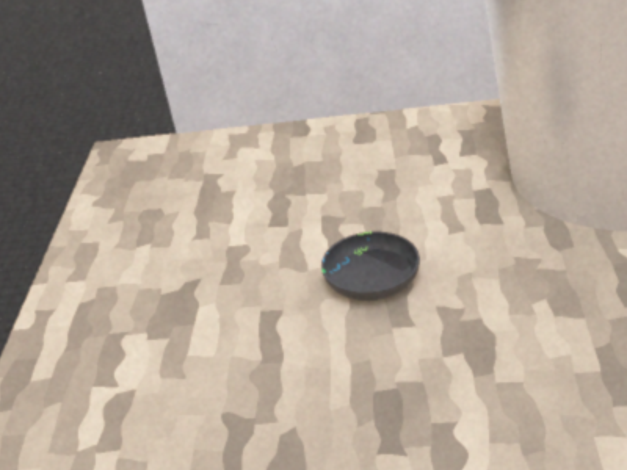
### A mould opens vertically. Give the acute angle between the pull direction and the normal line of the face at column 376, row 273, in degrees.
0

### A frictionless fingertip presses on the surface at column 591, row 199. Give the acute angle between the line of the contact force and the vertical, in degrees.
82

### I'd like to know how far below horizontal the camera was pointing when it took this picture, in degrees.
35

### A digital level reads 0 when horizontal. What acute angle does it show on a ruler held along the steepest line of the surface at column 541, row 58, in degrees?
82

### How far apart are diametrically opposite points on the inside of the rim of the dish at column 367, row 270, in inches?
2.6

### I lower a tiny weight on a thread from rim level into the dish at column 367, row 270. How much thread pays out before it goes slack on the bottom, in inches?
0.5

